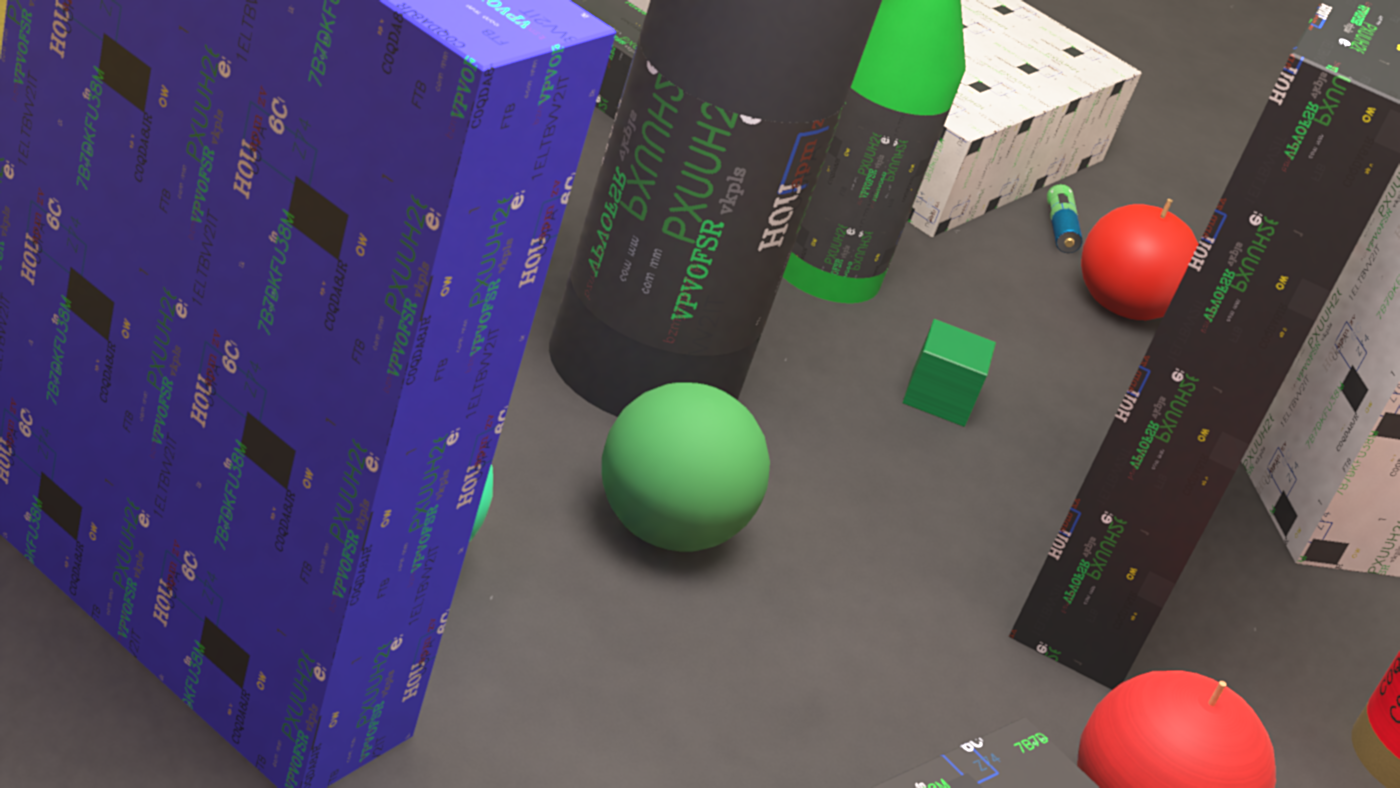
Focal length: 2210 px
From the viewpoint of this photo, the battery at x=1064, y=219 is 1186 millimeters away.
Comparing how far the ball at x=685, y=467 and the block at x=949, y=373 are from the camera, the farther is the block.
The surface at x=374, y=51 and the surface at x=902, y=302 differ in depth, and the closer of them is the surface at x=374, y=51.
